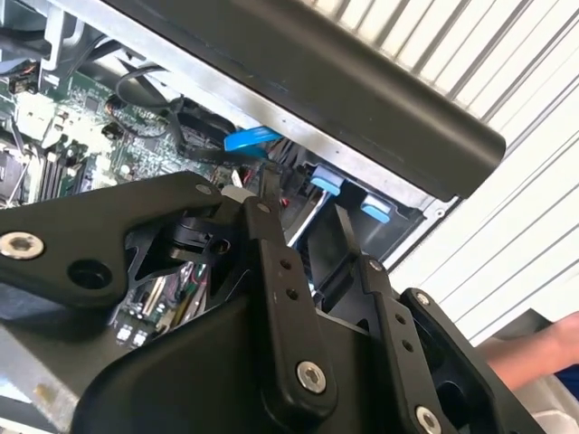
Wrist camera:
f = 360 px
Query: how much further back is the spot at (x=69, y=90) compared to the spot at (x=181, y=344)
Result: about 9.8 in
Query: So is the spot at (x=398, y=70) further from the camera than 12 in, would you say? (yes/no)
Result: no
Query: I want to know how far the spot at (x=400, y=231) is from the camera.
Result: about 8.1 in
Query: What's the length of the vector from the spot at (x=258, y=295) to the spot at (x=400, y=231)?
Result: about 5.5 in
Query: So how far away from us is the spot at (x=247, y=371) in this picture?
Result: about 2.8 in
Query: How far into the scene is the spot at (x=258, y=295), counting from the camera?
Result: about 3.4 in
